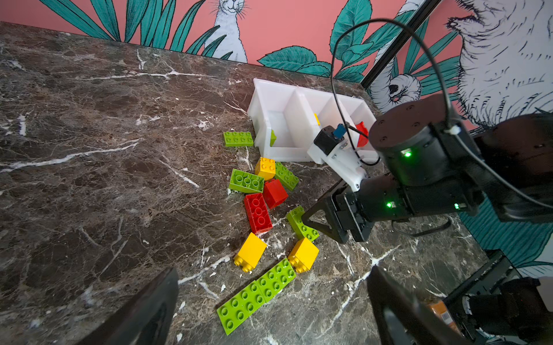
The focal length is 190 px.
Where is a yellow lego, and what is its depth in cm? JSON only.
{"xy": [246, 259], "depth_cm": 28.5}
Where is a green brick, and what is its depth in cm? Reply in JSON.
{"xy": [304, 231], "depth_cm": 35.6}
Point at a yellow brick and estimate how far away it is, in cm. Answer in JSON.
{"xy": [265, 169], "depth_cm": 37.6}
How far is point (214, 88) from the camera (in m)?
0.496
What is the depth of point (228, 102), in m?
0.490
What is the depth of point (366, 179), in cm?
26.9
